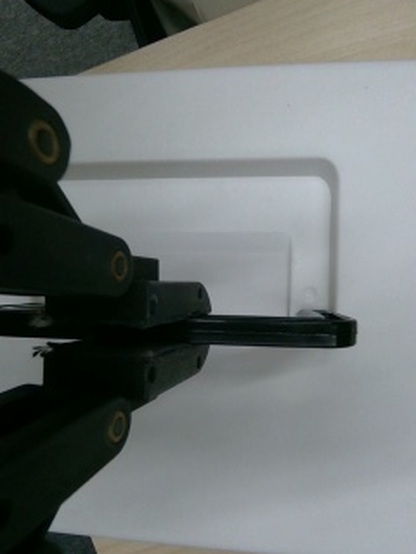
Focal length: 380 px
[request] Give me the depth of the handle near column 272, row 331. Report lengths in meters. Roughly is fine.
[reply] 0.09 meters.
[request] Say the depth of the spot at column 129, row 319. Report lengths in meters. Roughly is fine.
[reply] 0.08 meters.
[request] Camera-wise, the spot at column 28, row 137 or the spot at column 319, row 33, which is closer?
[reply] The spot at column 28, row 137.
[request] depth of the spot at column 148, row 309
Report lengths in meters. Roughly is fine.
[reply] 0.08 meters.
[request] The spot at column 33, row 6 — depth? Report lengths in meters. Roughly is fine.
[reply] 0.25 meters.
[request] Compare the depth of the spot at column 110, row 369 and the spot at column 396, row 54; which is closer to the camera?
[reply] The spot at column 110, row 369.
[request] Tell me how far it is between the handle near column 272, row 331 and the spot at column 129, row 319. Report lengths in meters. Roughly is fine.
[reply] 0.03 meters.
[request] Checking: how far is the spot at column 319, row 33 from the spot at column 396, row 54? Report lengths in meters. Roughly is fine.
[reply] 0.05 meters.
